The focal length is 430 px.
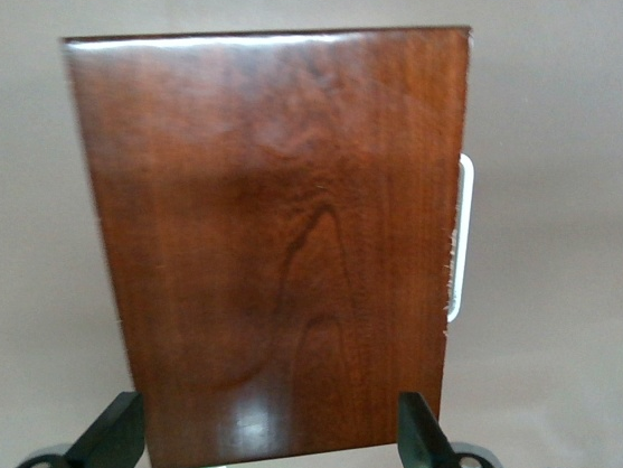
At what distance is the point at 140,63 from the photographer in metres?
0.261

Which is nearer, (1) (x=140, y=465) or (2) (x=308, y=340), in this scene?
(2) (x=308, y=340)

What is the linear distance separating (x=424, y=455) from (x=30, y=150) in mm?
498

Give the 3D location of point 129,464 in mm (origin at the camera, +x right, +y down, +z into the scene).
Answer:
(-58, 74, 135)

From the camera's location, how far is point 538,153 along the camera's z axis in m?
0.545

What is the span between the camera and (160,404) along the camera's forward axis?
0.343 meters

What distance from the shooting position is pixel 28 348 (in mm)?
527

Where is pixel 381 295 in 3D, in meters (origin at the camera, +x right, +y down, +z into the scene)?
(0.054, 0.047, 0.338)

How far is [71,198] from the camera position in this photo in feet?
1.565

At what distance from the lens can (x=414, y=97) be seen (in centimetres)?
29.2

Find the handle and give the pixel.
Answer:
(462, 237)

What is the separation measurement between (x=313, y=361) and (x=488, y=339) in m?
0.378

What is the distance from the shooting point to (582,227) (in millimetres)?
588

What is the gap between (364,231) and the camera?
1.044 feet

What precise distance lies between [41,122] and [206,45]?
0.288m

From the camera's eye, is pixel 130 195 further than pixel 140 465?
No

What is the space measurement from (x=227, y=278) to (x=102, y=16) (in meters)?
0.311

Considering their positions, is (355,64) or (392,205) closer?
(355,64)
